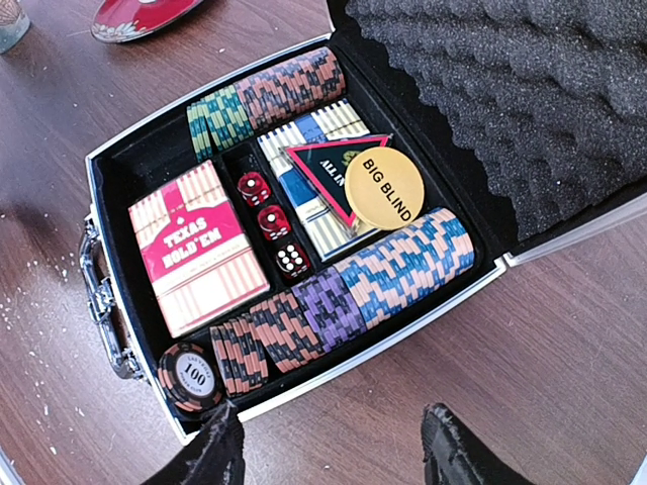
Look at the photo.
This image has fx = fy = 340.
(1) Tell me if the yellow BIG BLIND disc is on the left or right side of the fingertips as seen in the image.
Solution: right
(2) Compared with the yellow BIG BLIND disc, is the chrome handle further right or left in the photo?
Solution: left
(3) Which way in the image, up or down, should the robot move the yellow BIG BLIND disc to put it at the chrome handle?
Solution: down
